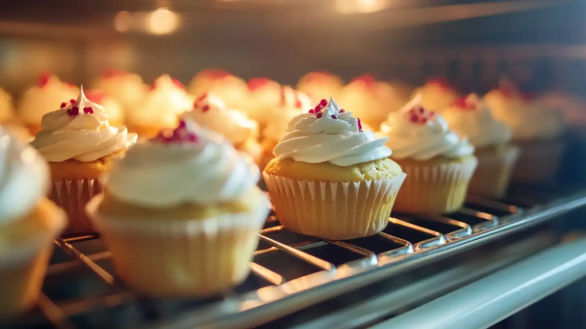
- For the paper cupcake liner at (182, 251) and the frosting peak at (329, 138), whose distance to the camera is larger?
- the frosting peak
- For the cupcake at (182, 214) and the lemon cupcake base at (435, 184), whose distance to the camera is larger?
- the lemon cupcake base
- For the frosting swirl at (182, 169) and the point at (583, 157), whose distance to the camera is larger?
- the point at (583, 157)
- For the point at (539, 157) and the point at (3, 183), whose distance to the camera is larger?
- the point at (539, 157)
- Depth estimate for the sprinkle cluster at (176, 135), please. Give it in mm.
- 301 mm
